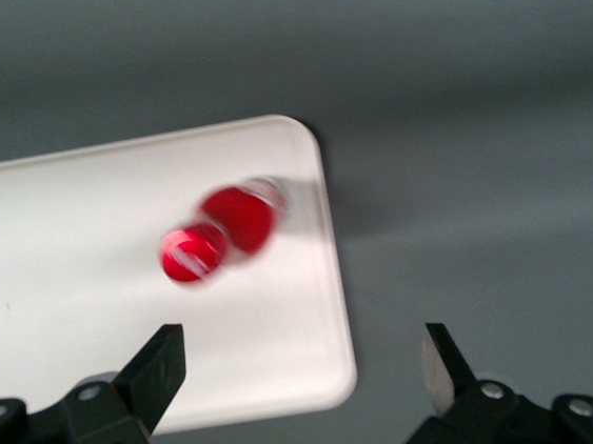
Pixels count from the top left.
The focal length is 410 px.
Compute the lateral displacement of the tray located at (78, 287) from the center of the fingertips. Give it in cm.
Answer: Left by 21.9 centimeters.
Are the gripper fingertips closer than 4 centimeters to the bottle? (Y/N)
Answer: N.
What is the forward (approach-axis) distance from the jaw tips to the tray, in cm?
Answer: Around 20.9 centimeters.
